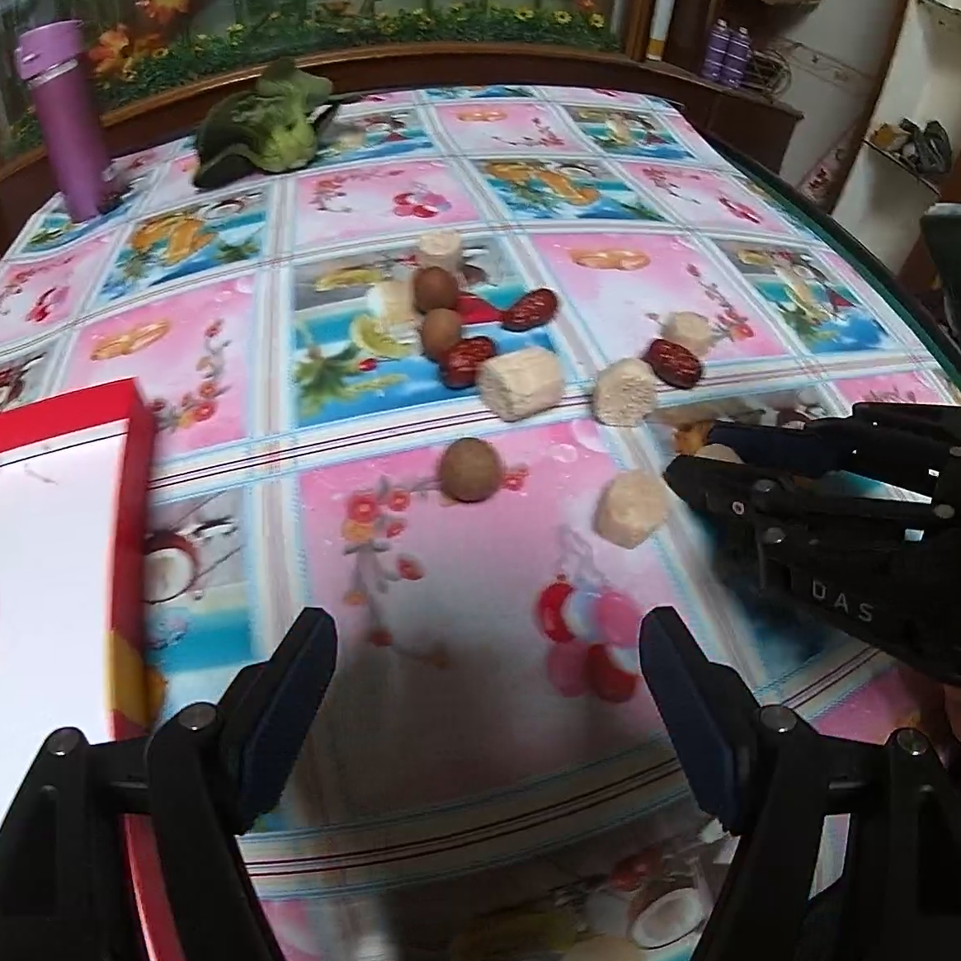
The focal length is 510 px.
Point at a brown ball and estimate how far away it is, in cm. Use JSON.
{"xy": [470, 473], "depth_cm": 16.7}
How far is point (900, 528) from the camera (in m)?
0.106
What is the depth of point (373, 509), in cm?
17.4
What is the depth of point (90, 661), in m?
0.126
